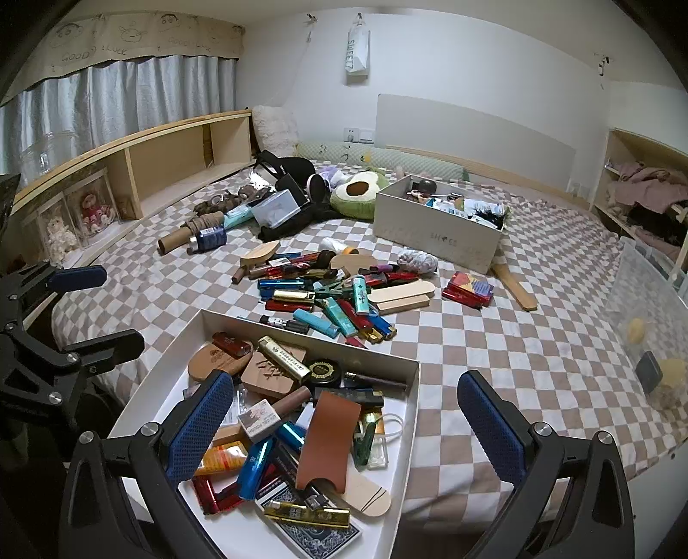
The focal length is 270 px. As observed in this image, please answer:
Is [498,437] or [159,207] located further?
[159,207]

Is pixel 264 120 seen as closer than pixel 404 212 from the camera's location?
No

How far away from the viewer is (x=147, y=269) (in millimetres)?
472

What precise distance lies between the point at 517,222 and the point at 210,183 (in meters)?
1.210

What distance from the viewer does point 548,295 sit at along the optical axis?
48.0 centimetres

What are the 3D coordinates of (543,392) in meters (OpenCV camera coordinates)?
(0.289, 0.142, 0.292)

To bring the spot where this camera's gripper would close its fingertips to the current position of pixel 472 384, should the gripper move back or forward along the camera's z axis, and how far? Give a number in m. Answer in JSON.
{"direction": "back", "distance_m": 0.031}

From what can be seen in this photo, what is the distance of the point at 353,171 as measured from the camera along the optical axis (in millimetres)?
1120

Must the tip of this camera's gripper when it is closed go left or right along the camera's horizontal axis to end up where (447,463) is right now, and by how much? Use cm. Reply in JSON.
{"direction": "right", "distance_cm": 10.8}

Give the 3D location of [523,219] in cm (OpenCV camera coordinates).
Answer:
(67.4, -29.0, 82.3)

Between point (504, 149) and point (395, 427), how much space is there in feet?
4.739

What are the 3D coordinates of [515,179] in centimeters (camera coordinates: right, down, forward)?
(91.9, -63.3, 112.9)

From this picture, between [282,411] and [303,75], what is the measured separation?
5.154 feet

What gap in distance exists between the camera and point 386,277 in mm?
475

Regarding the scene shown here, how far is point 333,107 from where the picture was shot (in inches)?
46.10

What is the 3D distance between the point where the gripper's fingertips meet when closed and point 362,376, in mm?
191

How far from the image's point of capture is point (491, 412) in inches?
3.14

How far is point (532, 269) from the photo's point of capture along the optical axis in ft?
1.848

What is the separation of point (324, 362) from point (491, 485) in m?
0.252

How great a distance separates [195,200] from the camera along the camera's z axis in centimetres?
78.4

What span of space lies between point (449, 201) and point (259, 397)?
68.8cm

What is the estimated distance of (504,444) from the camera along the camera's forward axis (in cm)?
6.8

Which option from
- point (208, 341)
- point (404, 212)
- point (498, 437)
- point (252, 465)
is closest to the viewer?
point (498, 437)

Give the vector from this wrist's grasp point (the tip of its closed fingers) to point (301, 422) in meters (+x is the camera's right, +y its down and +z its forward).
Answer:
(-0.048, 0.096, 0.125)

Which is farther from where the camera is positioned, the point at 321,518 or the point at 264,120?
the point at 264,120

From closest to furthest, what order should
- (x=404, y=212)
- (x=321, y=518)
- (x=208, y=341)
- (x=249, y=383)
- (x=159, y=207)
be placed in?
(x=321, y=518) < (x=249, y=383) < (x=208, y=341) < (x=404, y=212) < (x=159, y=207)

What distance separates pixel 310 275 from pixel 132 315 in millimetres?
344
